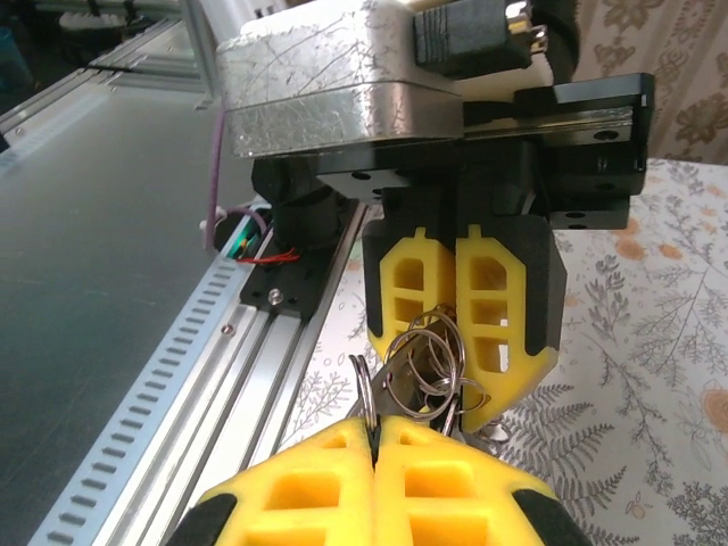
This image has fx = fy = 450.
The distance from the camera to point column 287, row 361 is 36.5 cm.
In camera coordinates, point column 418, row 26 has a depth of 7.4 cm.
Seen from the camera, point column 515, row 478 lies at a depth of 6.6 cm.
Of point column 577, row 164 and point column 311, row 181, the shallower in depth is point column 577, row 164.
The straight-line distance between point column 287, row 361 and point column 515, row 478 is 31.4 cm.
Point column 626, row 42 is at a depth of 54.5 cm.
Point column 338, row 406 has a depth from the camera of 33.4 cm.
